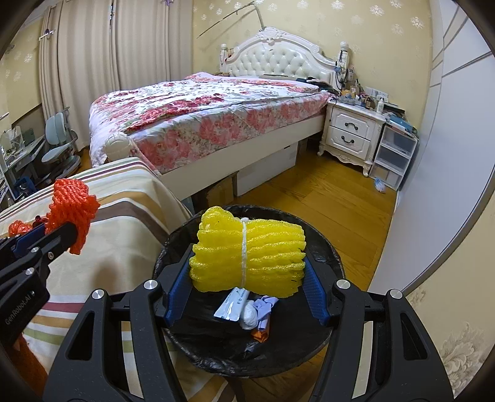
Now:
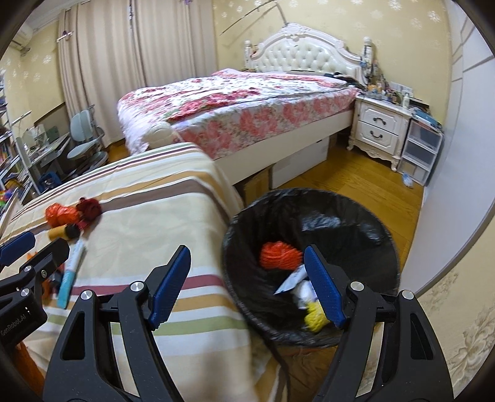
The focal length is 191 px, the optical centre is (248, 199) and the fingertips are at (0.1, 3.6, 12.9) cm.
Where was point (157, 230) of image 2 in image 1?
[91, 253]
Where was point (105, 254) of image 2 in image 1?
[52, 273]
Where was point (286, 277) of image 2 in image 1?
[226, 297]
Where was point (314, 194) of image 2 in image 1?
[256, 211]
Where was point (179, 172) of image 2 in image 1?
[118, 192]
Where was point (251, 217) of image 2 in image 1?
[187, 237]
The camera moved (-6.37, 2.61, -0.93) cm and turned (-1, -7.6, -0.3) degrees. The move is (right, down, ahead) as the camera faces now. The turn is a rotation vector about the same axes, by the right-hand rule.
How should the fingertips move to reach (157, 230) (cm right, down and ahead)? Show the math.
Match in image 1: (91, 253)
Lens distortion: too large to triangulate
Estimated depth: about 20.0 cm
Right of the camera: about -10.3 cm
Down from the camera: about 3.5 cm
Offset = (right, down, depth) - fingertips = (-10.3, 3.5, 20.0) - (0.1, 3.6, 12.9) = (-10.4, -0.1, 7.1) cm
Is that point where the fingertips would close? no
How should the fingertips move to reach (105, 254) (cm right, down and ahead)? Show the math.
Match in image 1: (52, 273)
Lens distortion: too large to triangulate
Estimated depth: about 17.1 cm
Right of the camera: about -16.7 cm
Down from the camera: about 6.5 cm
Offset = (right, down, depth) - fingertips = (-16.7, 6.5, 17.1) - (0.1, 3.6, 12.9) = (-16.8, 2.9, 4.2) cm
Is that point where the fingertips would close? no
